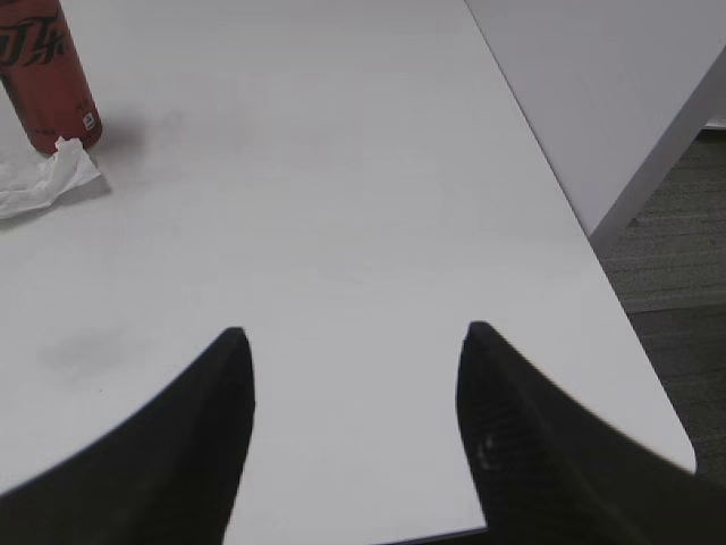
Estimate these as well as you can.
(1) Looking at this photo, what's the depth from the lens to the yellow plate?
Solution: I can't tell, because I don't see any yellow plate.
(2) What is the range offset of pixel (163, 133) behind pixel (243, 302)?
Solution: 9.6 cm.
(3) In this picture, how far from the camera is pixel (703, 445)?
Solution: 107.8 cm.
